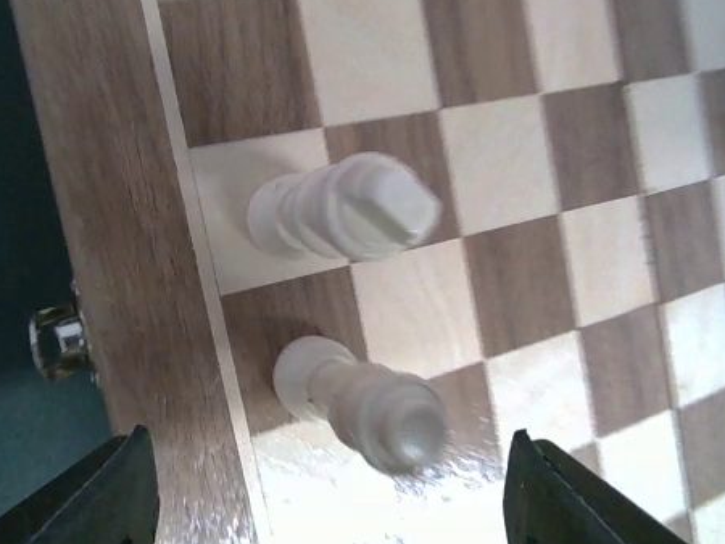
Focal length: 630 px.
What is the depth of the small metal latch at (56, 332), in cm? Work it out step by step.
Real size ≈ 1.4 cm
Opposite edges: (51, 307), (65, 375)
Apparent size = √((65 − 51)² + (375 − 307)²) = 69 px
Distance from the camera = focal length × real size ÷ apparent size = 630 × 1.4 ÷ 69 = 12.8 cm
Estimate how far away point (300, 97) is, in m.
0.136
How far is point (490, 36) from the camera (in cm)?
15.3
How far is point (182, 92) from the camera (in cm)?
12.7
